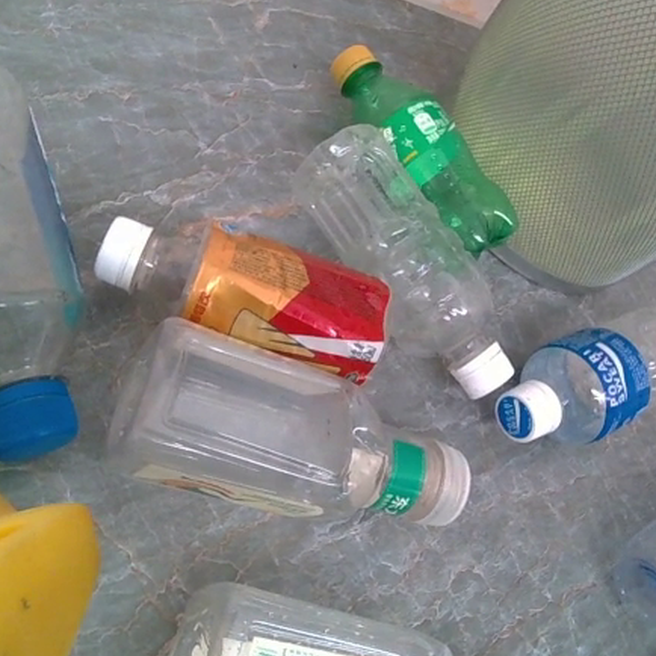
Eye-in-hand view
- If the robot's other arm moved the green bottle at (475, 207) into line with this gripper, toward which side of the image would it move it?
[A] left
[B] right
- [A] left
- Measured from the camera's view, what's the offset of the blue-labelled bottle at (591, 378) from the green bottle at (475, 207) in left/right, up/down and forward/back?
[A] 6 cm to the left, then 10 cm down, then 3 cm back
[B] 6 cm to the right, then 10 cm up, then 3 cm back
[C] 6 cm to the right, then 10 cm down, then 3 cm back
[D] 6 cm to the left, then 10 cm up, then 3 cm back
- [C] 6 cm to the right, then 10 cm down, then 3 cm back
- Would a 20 cm forward shift leave the gripper's fingertips beyond the yellow cap at (357, 56)?
[A] Yes
[B] No
- [B] No
- To bring the yellow cap at (357, 56) to the blue-labelled bottle at (591, 378), is the motion to the right or to the left in the image?
[A] right
[B] left
- [A] right
